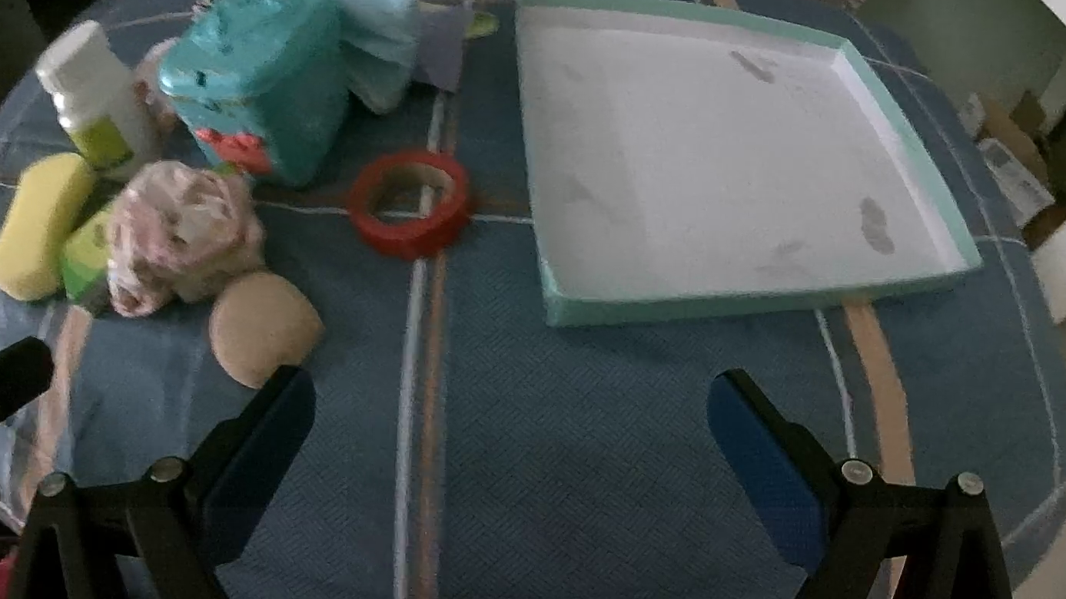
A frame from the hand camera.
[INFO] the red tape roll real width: 6 cm
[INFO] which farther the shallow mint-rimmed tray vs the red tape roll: the shallow mint-rimmed tray
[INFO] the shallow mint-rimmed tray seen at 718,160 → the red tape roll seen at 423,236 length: 17 cm
